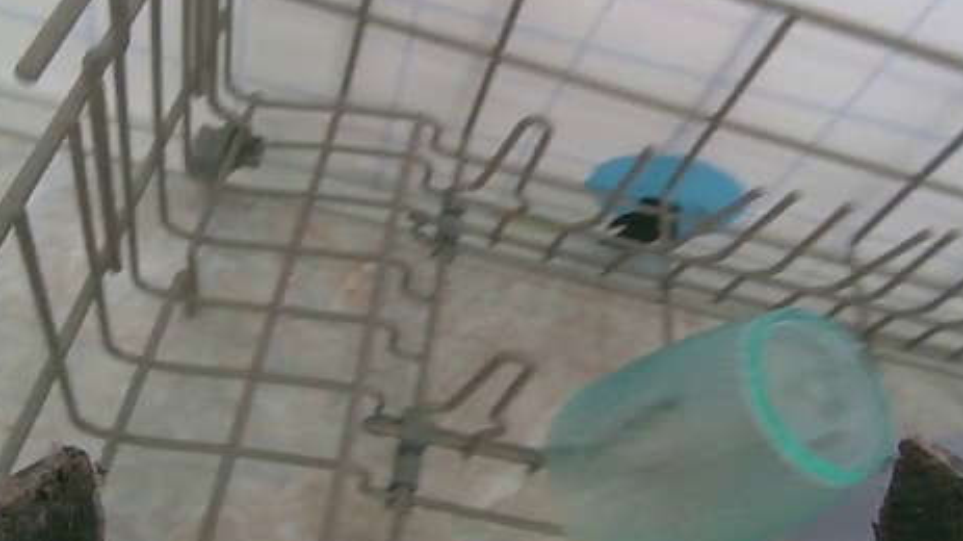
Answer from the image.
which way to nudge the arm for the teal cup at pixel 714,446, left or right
Right
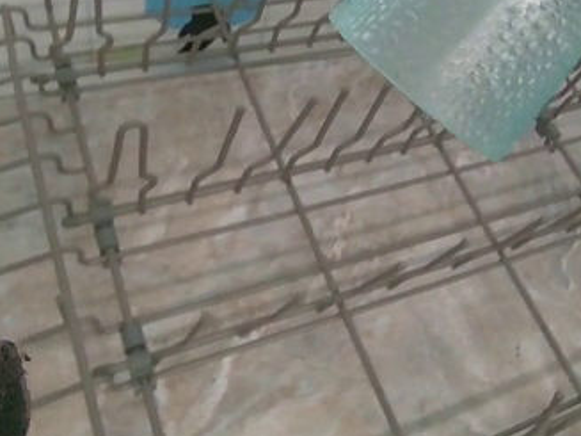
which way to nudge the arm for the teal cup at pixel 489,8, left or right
Right
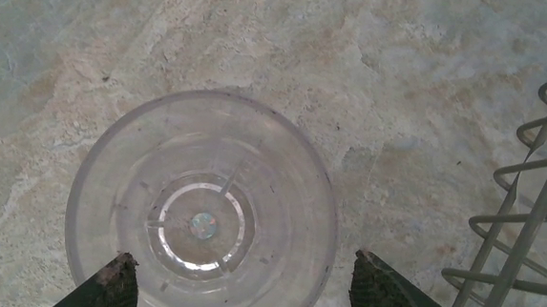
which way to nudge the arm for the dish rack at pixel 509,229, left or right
Right
